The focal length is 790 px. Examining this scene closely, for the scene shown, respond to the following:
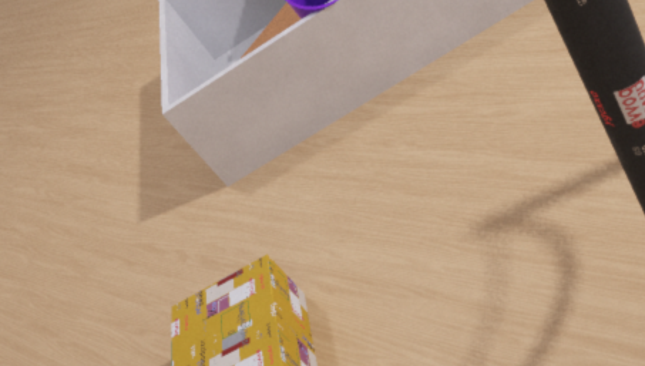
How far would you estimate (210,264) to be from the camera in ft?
2.654

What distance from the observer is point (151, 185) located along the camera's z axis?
0.977 m

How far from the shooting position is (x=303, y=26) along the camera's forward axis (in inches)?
30.90

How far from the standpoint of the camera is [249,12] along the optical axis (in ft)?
3.537

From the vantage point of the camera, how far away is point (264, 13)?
1083mm

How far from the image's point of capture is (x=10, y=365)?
879 millimetres

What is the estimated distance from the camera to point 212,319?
651 mm

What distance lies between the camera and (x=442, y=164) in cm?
72.5
